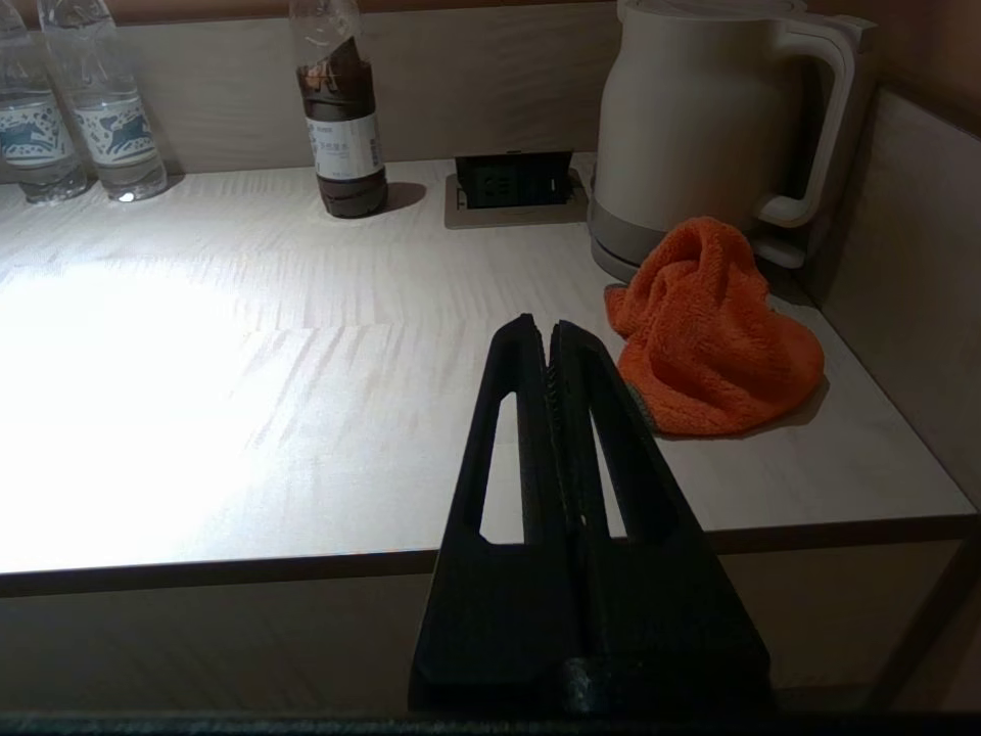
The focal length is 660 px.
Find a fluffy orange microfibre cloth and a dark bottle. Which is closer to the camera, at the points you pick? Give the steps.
Fluffy orange microfibre cloth: pixel (721, 361), depth ~ 36.5 cm
Dark bottle: pixel (335, 75), depth ~ 54.6 cm
Depths: 36.5 < 54.6
Closer: fluffy orange microfibre cloth
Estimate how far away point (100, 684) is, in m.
0.38
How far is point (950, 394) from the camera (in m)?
0.34
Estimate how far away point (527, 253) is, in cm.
55.5
